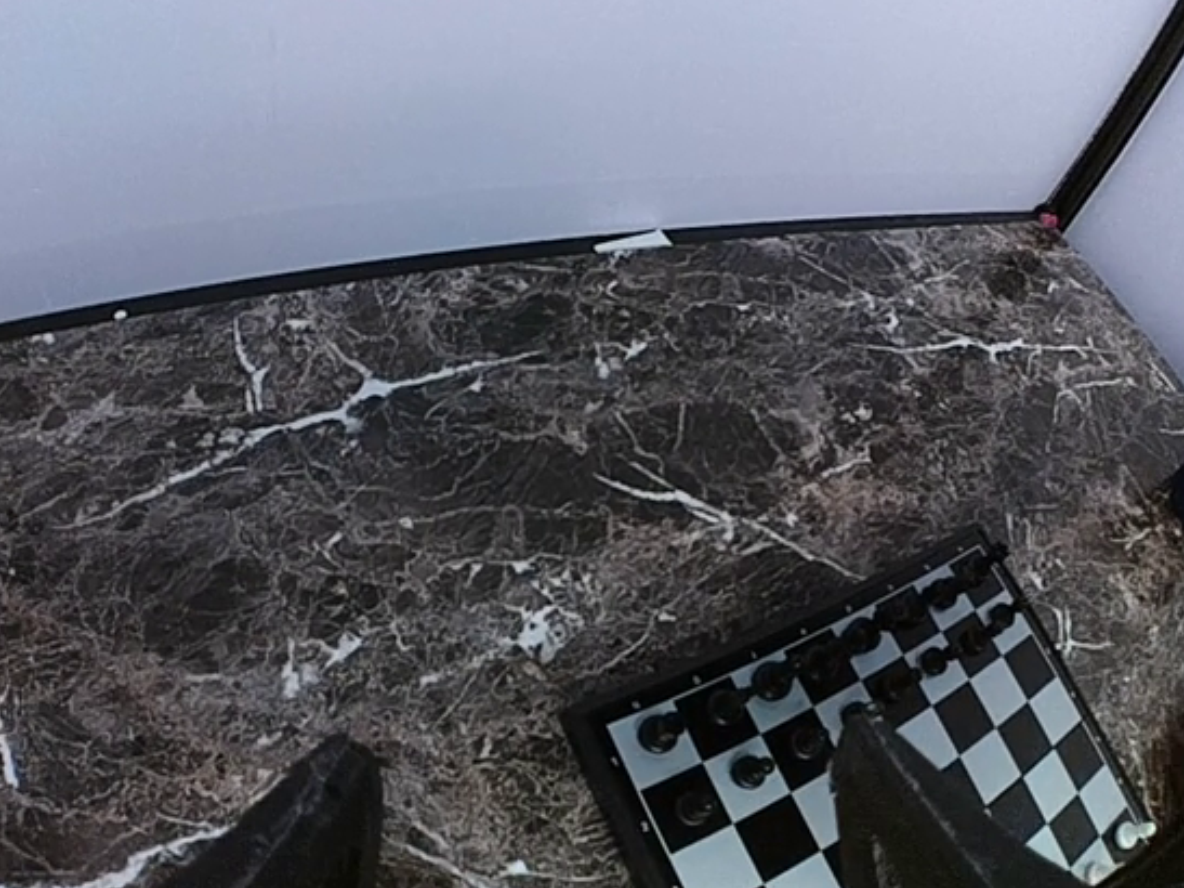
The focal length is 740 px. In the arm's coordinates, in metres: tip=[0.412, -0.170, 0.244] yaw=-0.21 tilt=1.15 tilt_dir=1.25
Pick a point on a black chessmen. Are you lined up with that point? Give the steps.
Black chessmen: at (661, 730)
Spot straight below the gripper: (481, 864)
Gap right in the picture: about 0.070 m
Gap up in the picture: about 0.058 m
Picture right, in the arm's axes = (cos(yaw), sin(yaw)) = (cos(-0.21), sin(-0.21)) = (0.978, -0.208)
Picture up, in the arm's axes = (-sin(yaw), cos(yaw)) = (0.208, 0.978)
Move = gap right * picture right + gap up * picture up = 0.070 * (0.978, -0.208) + 0.058 * (0.208, 0.978) = (0.081, 0.042) m
New position = tip + move = (0.412, -0.170) + (0.081, 0.042) = (0.493, -0.128) m
Length of the move = sqrt(0.081^2 + 0.042^2) = 0.091 m
Lined up (within 0.02 m)? 0.091 >= 0.02, so no
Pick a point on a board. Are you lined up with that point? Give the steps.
Board: at (1003, 720)
Spot straight below the gripper: (481, 864)
Gap right in the picture: about 0.270 m
Gap up in the picture: about 0.058 m
Picture right, in the arm's axes = (cos(yaw), sin(yaw)) = (cos(-0.21), sin(-0.21)) = (0.978, -0.208)
Picture up, in the arm's axes = (-sin(yaw), cos(yaw)) = (0.208, 0.978)
Move = gap right * picture right + gap up * picture up = 0.270 * (0.978, -0.208) + 0.058 * (0.208, 0.978) = (0.276, 0.001) m
New position = tip + move = (0.412, -0.170) + (0.276, 0.001) = (0.688, -0.169) m
Length of the move = sqrt(0.276^2 + 0.001^2) = 0.276 m
Lined up (within 0.02 m)? 0.276 >= 0.02, so no
